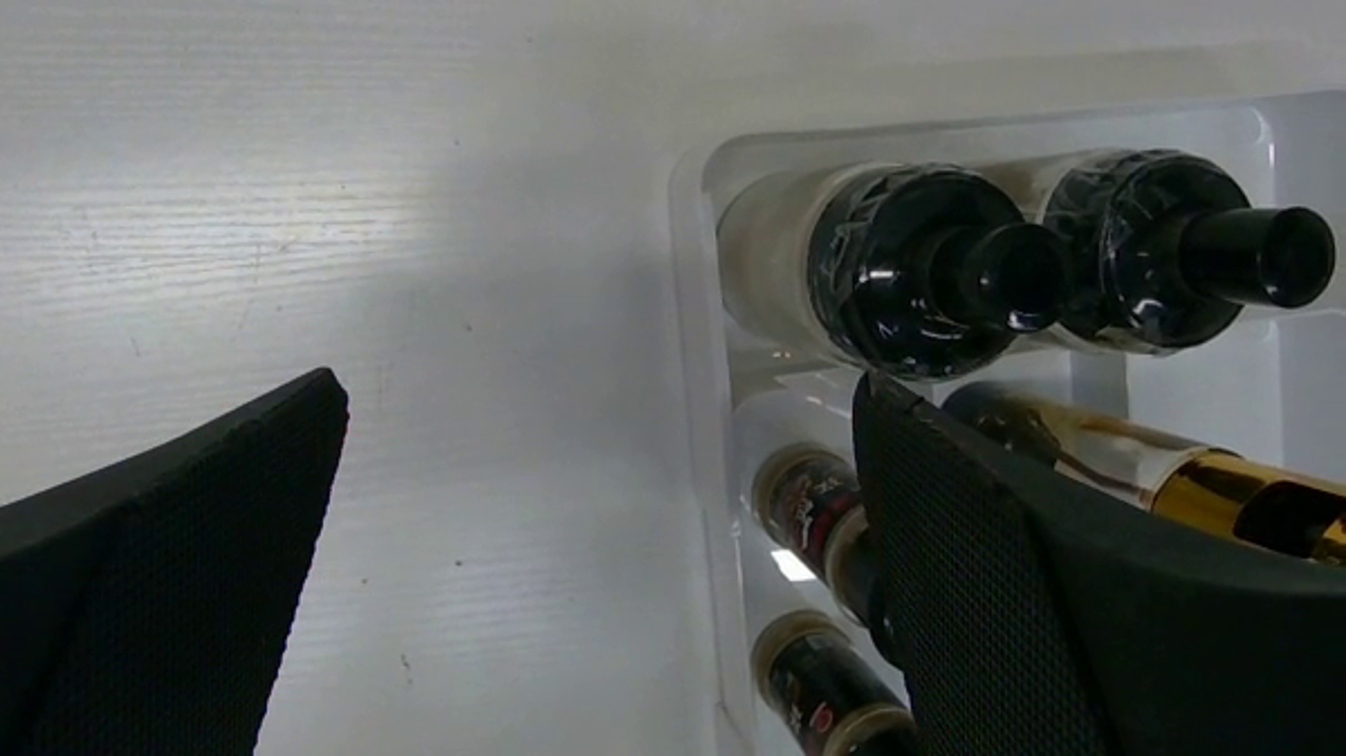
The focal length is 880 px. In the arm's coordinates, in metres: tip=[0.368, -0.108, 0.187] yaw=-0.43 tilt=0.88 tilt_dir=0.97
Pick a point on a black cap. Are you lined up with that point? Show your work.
Black cap: at (1243, 254)
Going straight down, the gripper lands at: (516, 322)
Offset right in the picture ≈ 0.164 m
Offset up in the picture ≈ 0.024 m
Picture right, in the arm's axes = (cos(yaw), sin(yaw)) = (cos(-0.43), sin(-0.43)) = (0.909, -0.417)
Picture up, in the arm's axes = (-sin(yaw), cos(yaw)) = (0.417, 0.909)
Move = offset right × picture right + offset up × picture up = 0.164 × (0.909, -0.417) + 0.024 × (0.417, 0.909) = (0.159, -0.047) m
Target = tip + move = (0.368, -0.108) + (0.159, -0.047) = (0.527, -0.155) m
Distance to move = √(0.159² + (-0.047)²) = 0.166 m
Lined up (within 0.02 m)? 0.166 ≥ 0.02, so no
